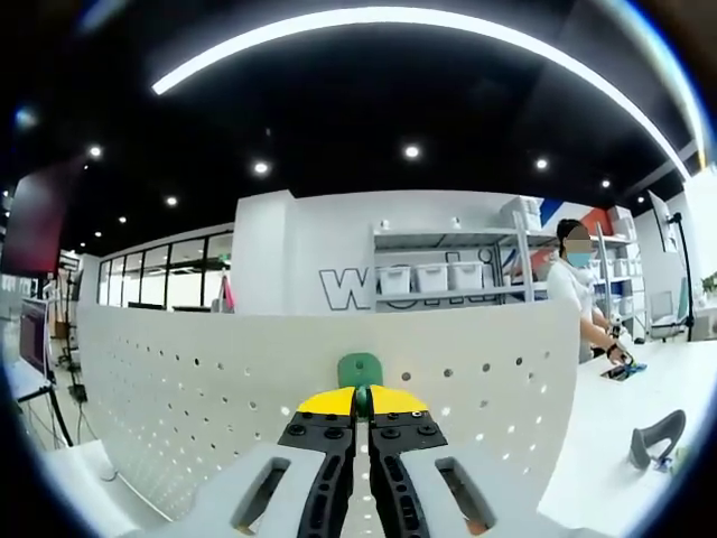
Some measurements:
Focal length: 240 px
Between the green hook near (359,368) and the spot at pixel (385,288), the distance is six feet.
Depth-wise, of the spot at pixel (437,187) and the spot at pixel (236,400), the nearer is the spot at pixel (236,400).
A straight line from the spot at pixel (437,187) to the white board near (202,392) would be ten feet long.
Between the spot at pixel (261,133) and the green hook near (359,368), the one closer to the camera is the green hook near (359,368).
